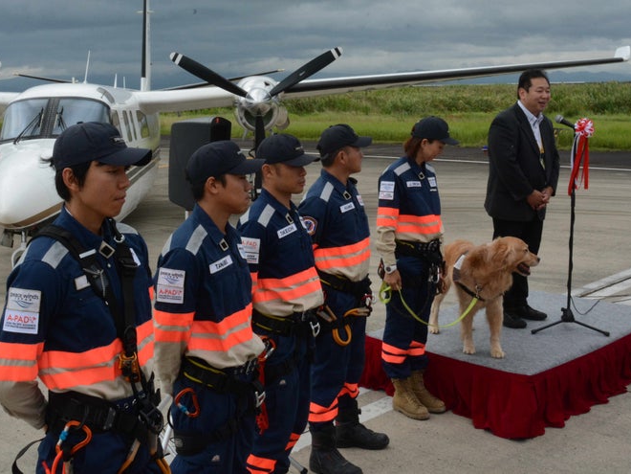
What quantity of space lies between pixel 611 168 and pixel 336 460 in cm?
1912

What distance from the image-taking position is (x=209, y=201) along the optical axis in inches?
133

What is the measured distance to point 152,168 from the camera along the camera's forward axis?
14396mm

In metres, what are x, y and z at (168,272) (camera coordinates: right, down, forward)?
(-0.66, 0.16, 3.22)

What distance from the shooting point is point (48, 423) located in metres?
2.73

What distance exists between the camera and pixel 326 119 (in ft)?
150

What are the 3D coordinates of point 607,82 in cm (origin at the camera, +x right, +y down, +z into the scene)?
(2641, -1392, 6547)

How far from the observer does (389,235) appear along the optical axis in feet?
17.6

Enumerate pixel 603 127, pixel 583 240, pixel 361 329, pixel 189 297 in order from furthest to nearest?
pixel 603 127 → pixel 583 240 → pixel 361 329 → pixel 189 297

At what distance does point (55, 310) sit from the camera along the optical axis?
257 centimetres

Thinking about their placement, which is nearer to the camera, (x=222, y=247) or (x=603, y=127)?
(x=222, y=247)

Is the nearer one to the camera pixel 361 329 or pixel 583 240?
pixel 361 329

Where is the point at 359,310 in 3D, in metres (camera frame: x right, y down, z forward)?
(0.29, 0.48, 4.73)

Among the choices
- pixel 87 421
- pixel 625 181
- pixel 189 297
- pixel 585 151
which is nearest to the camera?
pixel 87 421

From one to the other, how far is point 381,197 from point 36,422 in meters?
3.27

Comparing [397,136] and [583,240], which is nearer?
[583,240]

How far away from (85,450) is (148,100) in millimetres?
12164

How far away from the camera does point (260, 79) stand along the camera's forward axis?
14606mm

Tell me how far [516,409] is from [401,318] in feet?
3.47

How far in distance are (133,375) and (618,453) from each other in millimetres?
3754

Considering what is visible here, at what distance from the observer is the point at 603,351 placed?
20.0ft

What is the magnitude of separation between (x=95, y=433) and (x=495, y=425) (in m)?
3.52

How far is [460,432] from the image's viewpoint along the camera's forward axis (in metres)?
5.42
